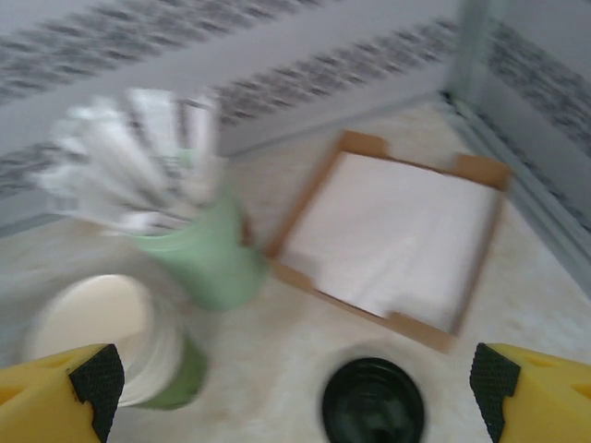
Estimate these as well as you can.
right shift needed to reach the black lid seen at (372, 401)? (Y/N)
Y.
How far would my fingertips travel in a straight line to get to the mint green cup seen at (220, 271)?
About 11.0 inches.
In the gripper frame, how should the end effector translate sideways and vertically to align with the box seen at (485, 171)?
Right: 8.6 inches, down: 2.0 inches.
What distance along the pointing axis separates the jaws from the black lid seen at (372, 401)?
About 6.0 inches.
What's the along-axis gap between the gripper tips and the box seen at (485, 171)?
About 13.1 inches.
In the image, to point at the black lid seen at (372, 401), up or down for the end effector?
Down.
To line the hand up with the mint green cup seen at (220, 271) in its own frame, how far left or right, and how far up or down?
Left: 2.9 inches, down: 5.0 inches.
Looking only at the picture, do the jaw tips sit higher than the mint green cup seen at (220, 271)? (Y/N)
N.
